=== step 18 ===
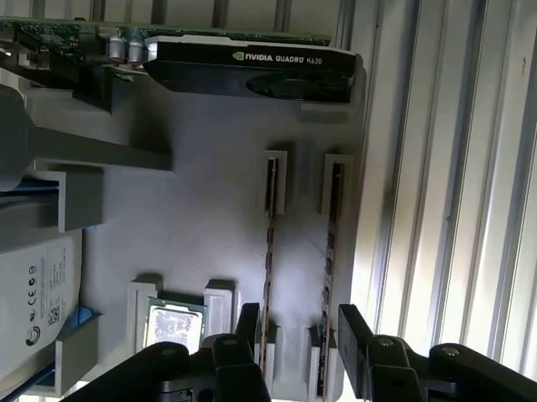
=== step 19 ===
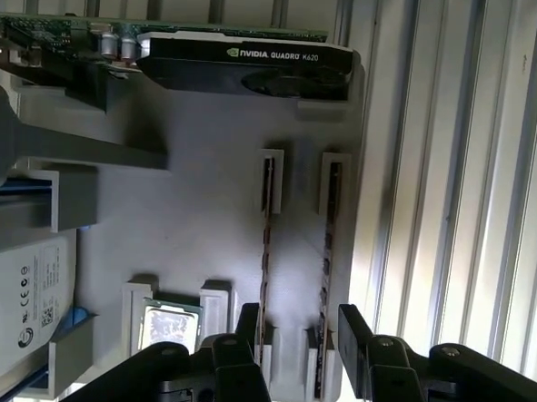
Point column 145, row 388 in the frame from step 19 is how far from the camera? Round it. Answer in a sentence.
Its depth is about 9cm.

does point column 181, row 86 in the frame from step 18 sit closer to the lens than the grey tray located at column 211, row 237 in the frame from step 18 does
Yes

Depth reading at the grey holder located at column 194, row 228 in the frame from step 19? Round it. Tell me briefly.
Approximately 22cm.

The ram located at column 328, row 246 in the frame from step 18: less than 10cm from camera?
No

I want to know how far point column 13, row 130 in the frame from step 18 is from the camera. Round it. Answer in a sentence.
Its depth is about 10cm.

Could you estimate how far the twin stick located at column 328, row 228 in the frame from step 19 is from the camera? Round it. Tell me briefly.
21cm, roughly.

